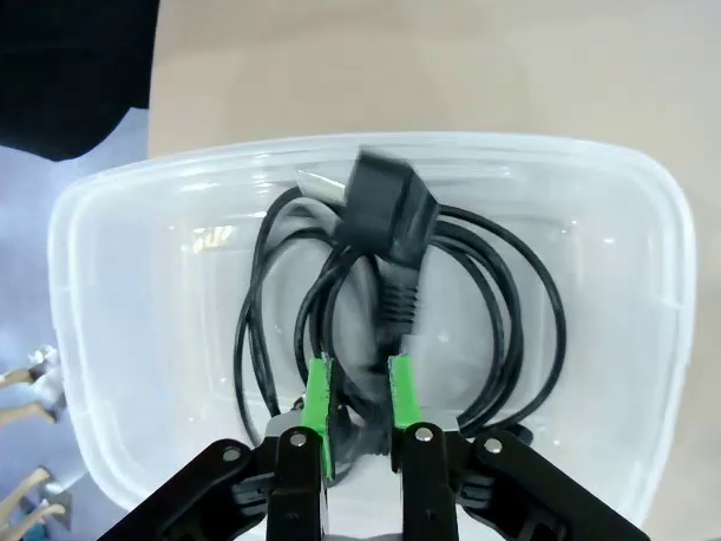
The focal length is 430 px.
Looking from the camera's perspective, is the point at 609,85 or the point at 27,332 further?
the point at 27,332

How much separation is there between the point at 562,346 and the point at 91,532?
99.86 inches

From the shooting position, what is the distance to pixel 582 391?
0.26 m

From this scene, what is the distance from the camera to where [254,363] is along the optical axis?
0.28 m

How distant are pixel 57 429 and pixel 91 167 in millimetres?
1274

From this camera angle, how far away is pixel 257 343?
282 millimetres

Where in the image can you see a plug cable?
[393, 260]

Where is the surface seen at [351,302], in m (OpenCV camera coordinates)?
(-0.006, 0.021, 0.282)

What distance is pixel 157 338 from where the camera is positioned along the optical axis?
29.5 cm

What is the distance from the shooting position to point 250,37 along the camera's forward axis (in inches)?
11.32

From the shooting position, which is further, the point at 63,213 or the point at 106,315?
the point at 106,315

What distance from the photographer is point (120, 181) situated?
0.20m

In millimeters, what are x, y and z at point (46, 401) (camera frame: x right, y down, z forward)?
(-1528, 623, 1613)

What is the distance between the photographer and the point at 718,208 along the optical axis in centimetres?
22.9

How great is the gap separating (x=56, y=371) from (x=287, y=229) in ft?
6.30

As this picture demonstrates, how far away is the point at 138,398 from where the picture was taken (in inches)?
10.56

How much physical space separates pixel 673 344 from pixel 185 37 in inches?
15.32

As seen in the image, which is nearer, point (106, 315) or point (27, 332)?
point (106, 315)
